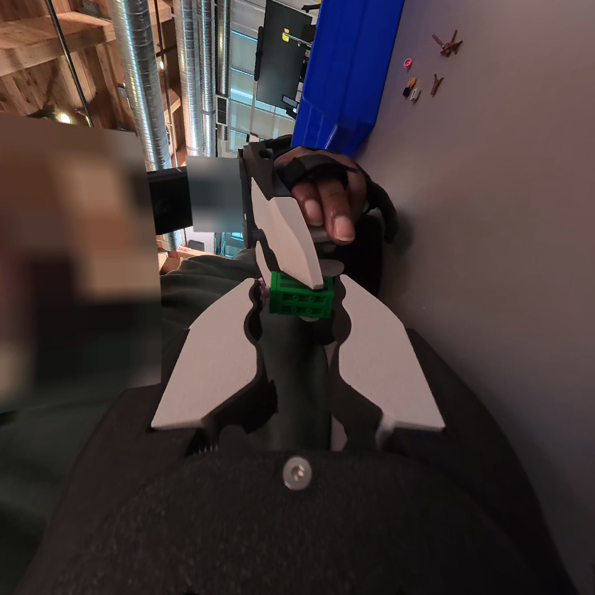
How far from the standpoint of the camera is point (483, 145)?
141 mm

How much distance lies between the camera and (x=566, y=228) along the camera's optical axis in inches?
3.65

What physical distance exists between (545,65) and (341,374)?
0.553ft

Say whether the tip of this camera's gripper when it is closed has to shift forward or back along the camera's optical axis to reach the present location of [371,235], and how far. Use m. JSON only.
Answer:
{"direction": "forward", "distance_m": 0.098}

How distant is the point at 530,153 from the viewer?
0.112m

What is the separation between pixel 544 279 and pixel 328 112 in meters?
0.318

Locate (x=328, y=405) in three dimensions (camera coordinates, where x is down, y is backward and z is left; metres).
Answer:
(0.118, -0.273, -0.033)

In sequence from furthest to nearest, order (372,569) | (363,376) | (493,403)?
(493,403)
(363,376)
(372,569)

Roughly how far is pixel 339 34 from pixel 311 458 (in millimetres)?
437

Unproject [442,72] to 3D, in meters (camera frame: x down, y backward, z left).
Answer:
(-0.179, -0.199, -0.116)

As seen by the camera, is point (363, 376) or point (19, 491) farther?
point (19, 491)

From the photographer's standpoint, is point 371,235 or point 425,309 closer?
point 425,309

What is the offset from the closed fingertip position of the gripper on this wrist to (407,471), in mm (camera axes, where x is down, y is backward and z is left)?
(43, 95, -22)

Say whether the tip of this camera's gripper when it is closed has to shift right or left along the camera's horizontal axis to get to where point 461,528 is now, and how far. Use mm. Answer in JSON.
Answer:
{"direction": "right", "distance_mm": 28}

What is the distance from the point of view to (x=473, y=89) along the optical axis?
0.521 feet

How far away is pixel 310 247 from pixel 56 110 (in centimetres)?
424.6

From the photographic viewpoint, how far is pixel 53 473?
0.212 m

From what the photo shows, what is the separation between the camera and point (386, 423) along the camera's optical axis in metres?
0.062

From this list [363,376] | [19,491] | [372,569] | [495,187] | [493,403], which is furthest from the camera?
[19,491]

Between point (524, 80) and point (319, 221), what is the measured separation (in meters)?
0.121

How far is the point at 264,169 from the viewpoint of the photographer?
0.144 metres

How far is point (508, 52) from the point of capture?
0.450ft

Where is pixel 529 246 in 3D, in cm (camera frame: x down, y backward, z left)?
(-2.1, -10.4, -9.7)

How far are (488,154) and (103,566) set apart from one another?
204 millimetres

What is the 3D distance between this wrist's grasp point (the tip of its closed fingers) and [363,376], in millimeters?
80

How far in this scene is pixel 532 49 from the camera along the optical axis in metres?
0.123

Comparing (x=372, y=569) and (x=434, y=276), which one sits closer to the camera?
(x=372, y=569)
